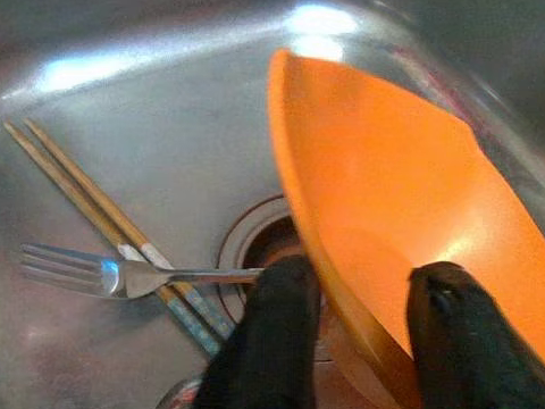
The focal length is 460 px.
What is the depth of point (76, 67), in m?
0.260
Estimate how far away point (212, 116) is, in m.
0.282
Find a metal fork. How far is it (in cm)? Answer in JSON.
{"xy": [83, 272], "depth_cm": 20.8}
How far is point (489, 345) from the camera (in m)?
0.068
